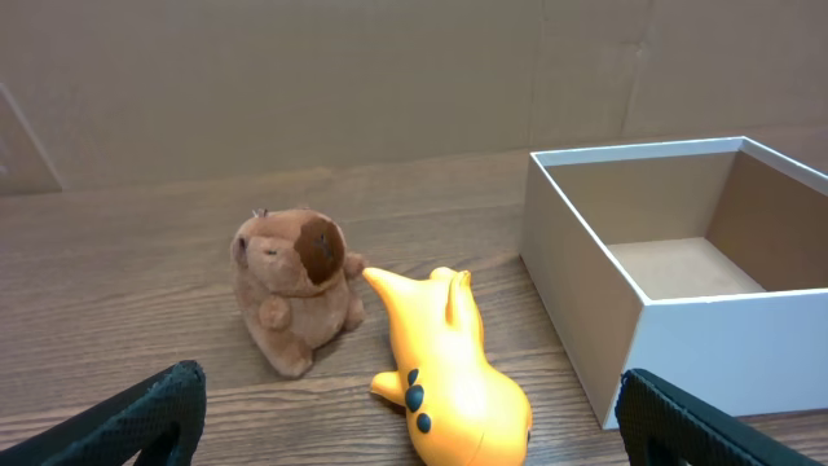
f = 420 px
Which side of the brown plush toy at (x=298, y=267) would I tap, right or left as seen in the image, to move it farther from the yellow toy at (x=467, y=403)?
=> Right
Suppose someone exchanges the positions of the yellow toy at (x=467, y=403) and the brown plush toy at (x=298, y=267); where would the yellow toy at (x=467, y=403) sit relative to the brown plush toy at (x=298, y=267) in the photo, left or right?
=> Left
Scrolling through this picture from its upper end, which of the brown plush toy at (x=298, y=267) or the yellow toy at (x=467, y=403) do you come across first?
=> The brown plush toy
